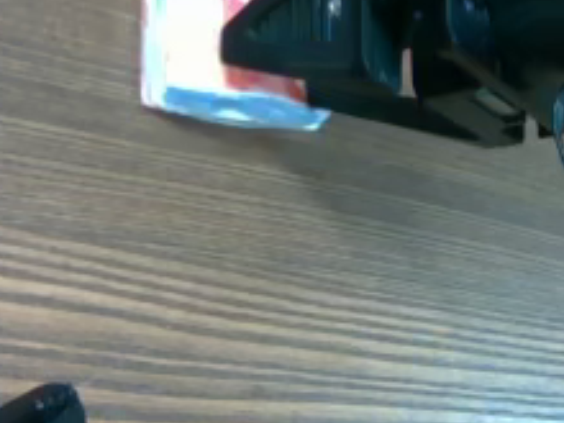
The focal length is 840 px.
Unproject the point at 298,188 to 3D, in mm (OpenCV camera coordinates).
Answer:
(8, -9, 343)

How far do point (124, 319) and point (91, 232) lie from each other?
31 mm

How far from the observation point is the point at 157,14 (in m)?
0.31

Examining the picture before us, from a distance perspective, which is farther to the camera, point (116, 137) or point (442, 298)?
point (442, 298)

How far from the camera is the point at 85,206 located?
0.31 metres

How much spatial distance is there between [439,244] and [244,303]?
0.09 meters

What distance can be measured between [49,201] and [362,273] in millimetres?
118

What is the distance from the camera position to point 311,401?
1.060 ft

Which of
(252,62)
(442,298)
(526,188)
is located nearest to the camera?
(252,62)

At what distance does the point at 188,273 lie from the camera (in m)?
0.32

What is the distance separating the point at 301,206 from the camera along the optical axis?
1.120 feet

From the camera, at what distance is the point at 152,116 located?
325mm

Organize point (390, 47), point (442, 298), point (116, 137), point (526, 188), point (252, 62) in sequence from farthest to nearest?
1. point (526, 188)
2. point (442, 298)
3. point (116, 137)
4. point (252, 62)
5. point (390, 47)

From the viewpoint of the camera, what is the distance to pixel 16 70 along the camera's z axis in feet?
1.01

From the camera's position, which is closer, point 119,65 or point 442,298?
point 119,65

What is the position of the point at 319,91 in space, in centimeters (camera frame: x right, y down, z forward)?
(1.3, -4.2, 29.8)

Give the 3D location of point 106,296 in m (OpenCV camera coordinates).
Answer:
(-0.055, 0.027, 0.303)

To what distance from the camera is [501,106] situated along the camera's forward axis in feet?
0.86

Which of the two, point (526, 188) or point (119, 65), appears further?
point (526, 188)

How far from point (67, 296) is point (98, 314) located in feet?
0.04

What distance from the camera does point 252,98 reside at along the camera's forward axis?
0.31m

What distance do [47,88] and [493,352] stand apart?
8.11 inches

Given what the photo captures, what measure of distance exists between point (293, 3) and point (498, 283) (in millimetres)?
169
